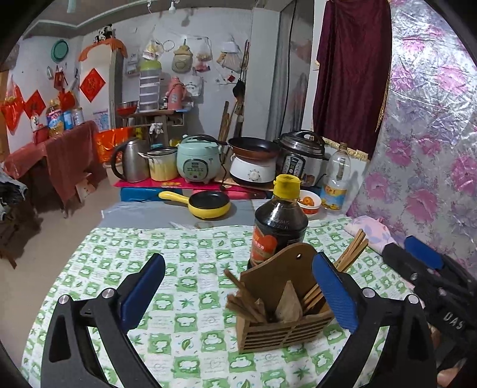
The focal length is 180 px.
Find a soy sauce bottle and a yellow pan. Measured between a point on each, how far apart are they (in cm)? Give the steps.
Soy sauce bottle: pixel (280, 220), depth ~ 22.2 cm
Yellow pan: pixel (206, 205), depth ~ 61.9 cm
Gap across the image ~ 16.5 cm
Depth gap = 61.9 - 22.2 = 39.7 cm
Straight-line distance = sqrt(gap across the image**2 + depth gap**2) = sqrt(16.5**2 + 39.7**2) = 43.0 cm
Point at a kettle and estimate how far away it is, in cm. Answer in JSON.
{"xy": [134, 164], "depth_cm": 80.6}
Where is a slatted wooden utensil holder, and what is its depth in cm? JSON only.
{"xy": [265, 281], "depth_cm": 23.1}
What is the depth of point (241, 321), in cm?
20.2
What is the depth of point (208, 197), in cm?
67.1
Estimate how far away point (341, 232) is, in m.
0.569
